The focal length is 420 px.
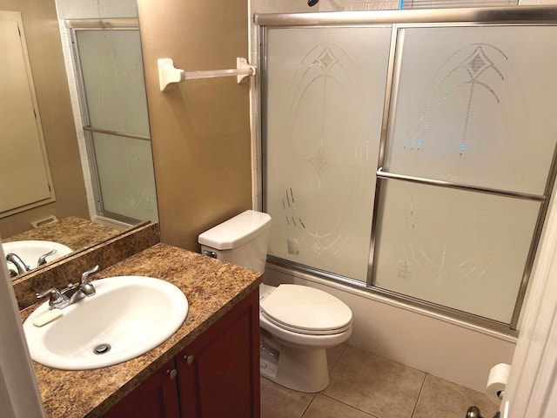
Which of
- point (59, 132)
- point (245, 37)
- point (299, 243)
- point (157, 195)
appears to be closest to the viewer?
point (59, 132)

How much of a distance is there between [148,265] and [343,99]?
1226mm

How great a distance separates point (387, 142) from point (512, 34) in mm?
660

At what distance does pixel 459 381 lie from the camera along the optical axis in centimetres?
221

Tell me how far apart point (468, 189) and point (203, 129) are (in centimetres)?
124

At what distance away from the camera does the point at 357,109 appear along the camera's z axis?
2096mm

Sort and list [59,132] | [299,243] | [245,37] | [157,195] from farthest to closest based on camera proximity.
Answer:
1. [299,243]
2. [245,37]
3. [157,195]
4. [59,132]

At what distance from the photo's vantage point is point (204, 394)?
140 cm

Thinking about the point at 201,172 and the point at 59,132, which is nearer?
the point at 59,132

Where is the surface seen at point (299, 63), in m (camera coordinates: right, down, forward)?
(0.11, -0.75, 2.19)

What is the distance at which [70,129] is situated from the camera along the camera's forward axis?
1417mm

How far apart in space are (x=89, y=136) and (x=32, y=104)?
0.76 feet

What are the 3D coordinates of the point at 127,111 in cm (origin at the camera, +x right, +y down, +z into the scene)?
(-58, -37, 162)

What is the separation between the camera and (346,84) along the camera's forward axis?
2.09m

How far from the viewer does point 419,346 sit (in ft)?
7.43

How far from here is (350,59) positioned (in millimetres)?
2051

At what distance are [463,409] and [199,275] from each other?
1492 mm

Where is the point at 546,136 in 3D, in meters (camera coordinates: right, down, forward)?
(1.09, -0.29, 1.72)

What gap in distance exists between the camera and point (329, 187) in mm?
2309

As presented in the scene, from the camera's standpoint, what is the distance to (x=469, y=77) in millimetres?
1792

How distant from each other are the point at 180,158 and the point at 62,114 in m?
0.56

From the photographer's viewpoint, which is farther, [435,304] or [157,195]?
[435,304]

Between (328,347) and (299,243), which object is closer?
(328,347)
